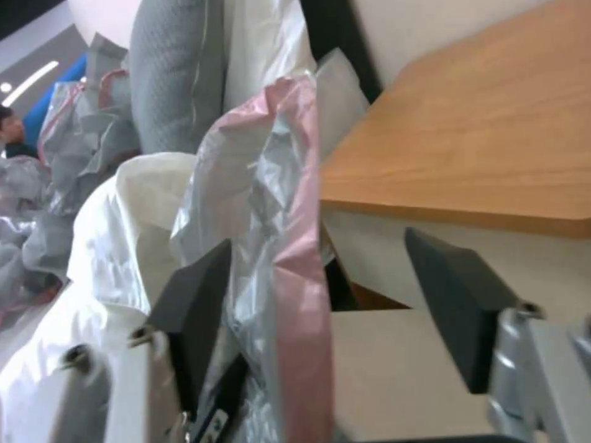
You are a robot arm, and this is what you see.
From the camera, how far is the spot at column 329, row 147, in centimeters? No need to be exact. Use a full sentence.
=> In this image, the depth of the spot at column 329, row 147 is roughly 62 cm.
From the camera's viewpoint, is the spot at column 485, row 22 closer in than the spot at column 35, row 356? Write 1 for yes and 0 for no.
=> 0
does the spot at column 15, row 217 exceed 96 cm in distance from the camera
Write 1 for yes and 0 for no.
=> 0
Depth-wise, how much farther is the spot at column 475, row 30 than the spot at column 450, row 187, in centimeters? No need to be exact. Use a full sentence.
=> The spot at column 475, row 30 sits deeper in the scene than the spot at column 450, row 187, by 23 cm.
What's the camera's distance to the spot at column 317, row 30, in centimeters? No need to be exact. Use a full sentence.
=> From the lens, the spot at column 317, row 30 is about 66 cm away.
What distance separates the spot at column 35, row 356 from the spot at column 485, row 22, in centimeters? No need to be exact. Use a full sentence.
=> A string stretched from the spot at column 35, row 356 to the spot at column 485, row 22 would measure 78 cm.
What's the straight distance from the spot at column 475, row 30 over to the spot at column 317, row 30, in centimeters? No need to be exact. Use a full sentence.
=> distance from the spot at column 475, row 30 to the spot at column 317, row 30 is roughly 31 cm
